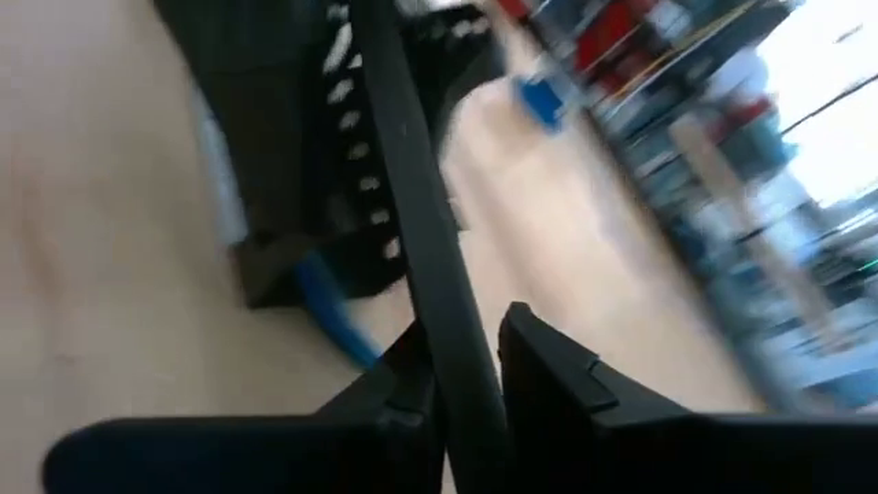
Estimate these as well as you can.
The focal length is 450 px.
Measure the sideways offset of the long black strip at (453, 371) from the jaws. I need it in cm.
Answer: Left by 0.8 cm.
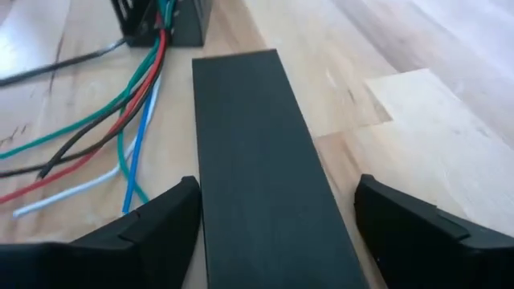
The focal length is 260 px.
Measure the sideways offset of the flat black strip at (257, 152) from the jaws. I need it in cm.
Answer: Left by 1.0 cm.
